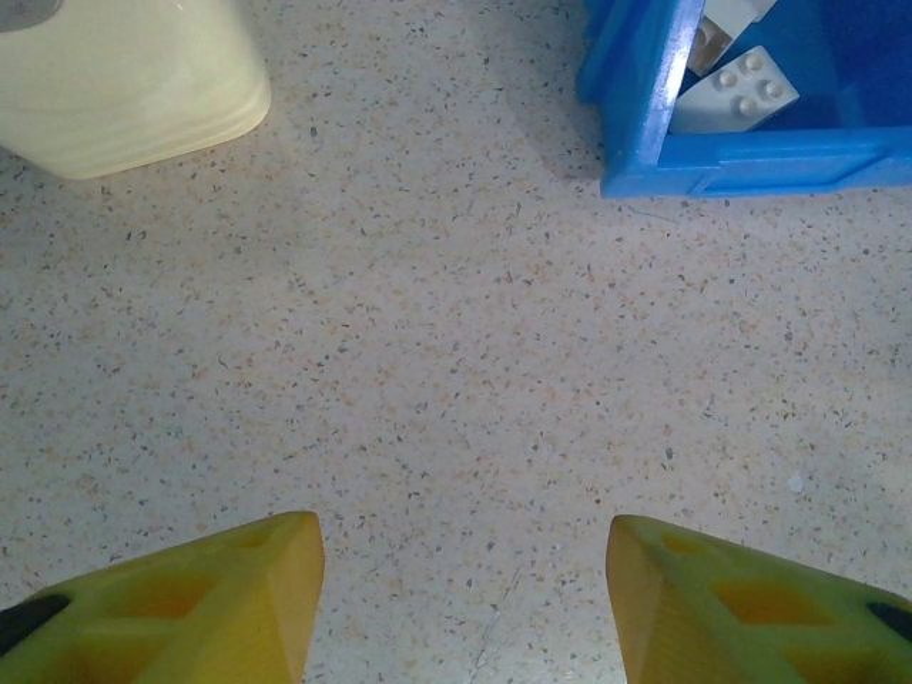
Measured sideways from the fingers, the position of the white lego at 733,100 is 5.0 inches to the right.
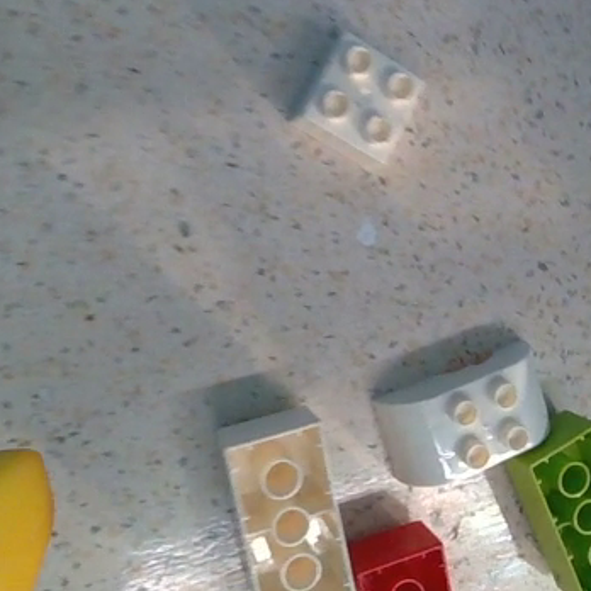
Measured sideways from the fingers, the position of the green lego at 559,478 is 3.3 inches to the right.
